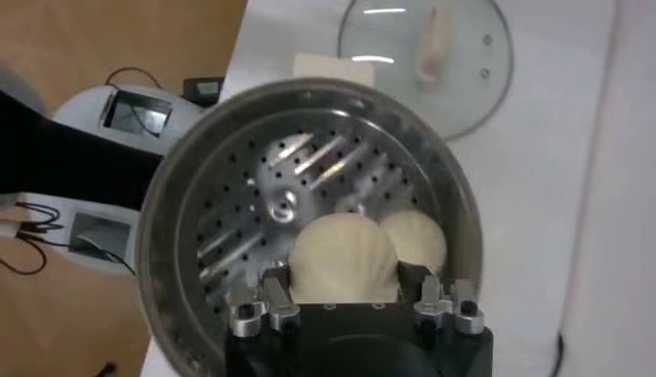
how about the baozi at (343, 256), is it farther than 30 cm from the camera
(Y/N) N
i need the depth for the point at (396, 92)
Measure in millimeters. Estimated at 525 mm.
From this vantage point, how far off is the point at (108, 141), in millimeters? Roughly 849 mm from the viewpoint.
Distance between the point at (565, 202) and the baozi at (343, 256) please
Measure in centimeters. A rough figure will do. Just about 48 cm.
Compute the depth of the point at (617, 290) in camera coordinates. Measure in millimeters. It's roughly 444 mm from the lens.
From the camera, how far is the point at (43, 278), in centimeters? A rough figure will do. I'd estimate 119 cm.
